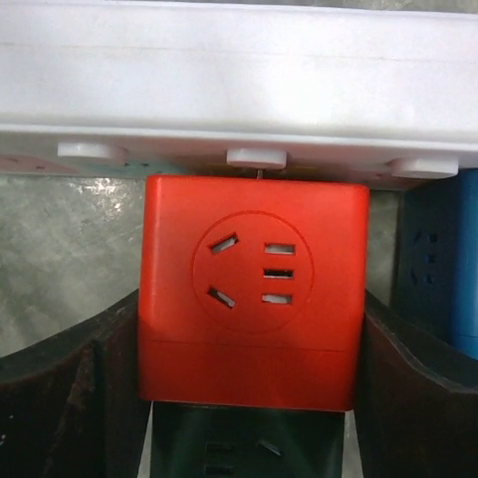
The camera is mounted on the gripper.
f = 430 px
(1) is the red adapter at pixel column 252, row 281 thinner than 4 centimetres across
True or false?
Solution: False.
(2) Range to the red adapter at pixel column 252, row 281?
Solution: 0.108 metres.
